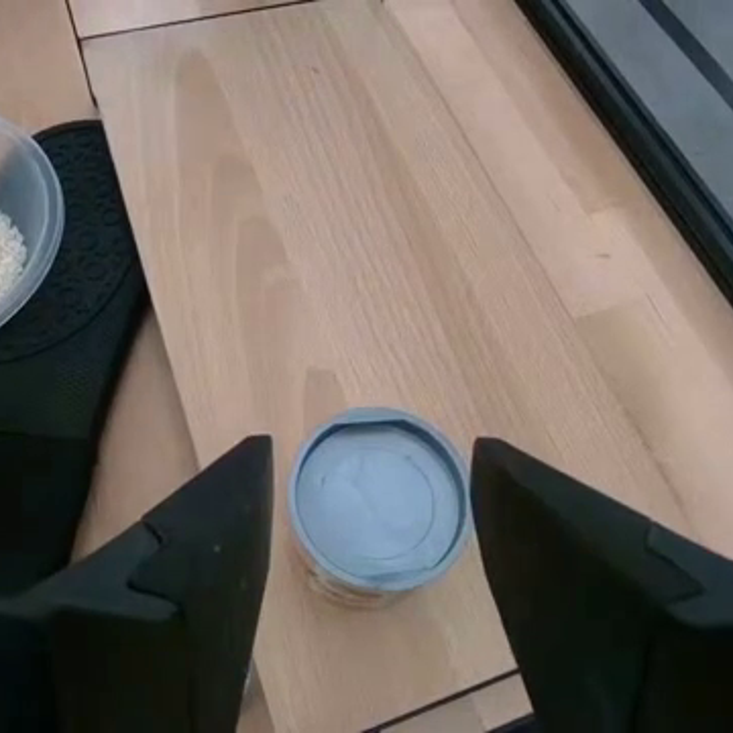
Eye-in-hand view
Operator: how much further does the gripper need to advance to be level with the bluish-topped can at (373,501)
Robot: Approx. 100 millimeters.
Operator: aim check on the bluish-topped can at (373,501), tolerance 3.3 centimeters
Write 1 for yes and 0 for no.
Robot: 0
